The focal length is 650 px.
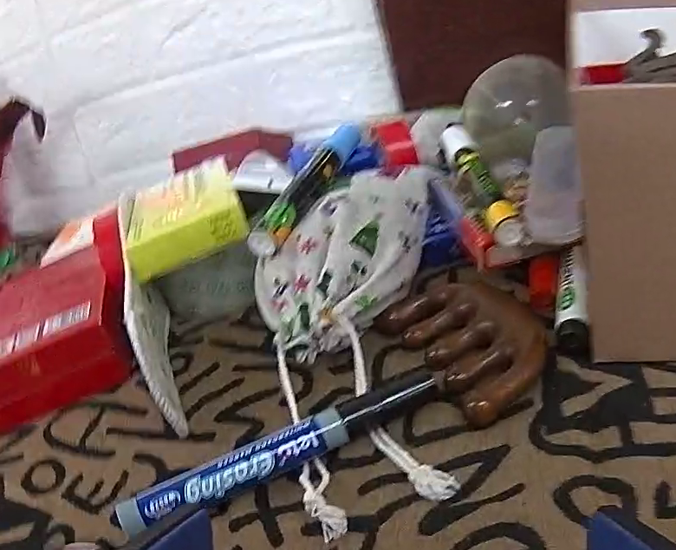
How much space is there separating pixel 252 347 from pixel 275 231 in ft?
0.212

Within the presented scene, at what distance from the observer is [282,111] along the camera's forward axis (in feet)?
1.739

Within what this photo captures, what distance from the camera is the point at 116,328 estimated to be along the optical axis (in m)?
0.341

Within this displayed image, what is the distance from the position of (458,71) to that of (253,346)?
259mm

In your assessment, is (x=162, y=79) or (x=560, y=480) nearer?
(x=560, y=480)

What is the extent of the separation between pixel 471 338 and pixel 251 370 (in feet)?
0.362

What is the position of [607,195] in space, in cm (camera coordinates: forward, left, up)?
(21.1, -9.2, 3.0)

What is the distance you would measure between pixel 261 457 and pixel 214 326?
133mm

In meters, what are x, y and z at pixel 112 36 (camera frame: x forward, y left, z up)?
(0.533, 0.205, 0.218)

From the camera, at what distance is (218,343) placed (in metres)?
0.344

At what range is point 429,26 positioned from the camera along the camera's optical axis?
448 mm

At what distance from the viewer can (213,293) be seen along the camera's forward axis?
0.370 meters

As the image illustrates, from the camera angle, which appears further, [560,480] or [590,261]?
[590,261]

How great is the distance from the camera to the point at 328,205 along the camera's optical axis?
0.324 metres

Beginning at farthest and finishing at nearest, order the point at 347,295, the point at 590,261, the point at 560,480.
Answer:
the point at 347,295 > the point at 590,261 > the point at 560,480

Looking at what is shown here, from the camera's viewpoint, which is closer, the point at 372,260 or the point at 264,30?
the point at 372,260

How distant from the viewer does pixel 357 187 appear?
1.108 feet

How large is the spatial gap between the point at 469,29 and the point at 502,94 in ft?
0.209

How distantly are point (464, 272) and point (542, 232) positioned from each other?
0.226 feet

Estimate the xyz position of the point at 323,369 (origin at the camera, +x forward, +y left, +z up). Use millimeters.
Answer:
(301, 7, -44)

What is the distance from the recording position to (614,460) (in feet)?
0.672

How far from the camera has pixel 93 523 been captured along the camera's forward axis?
249mm

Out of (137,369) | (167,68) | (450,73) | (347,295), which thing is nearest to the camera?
(347,295)
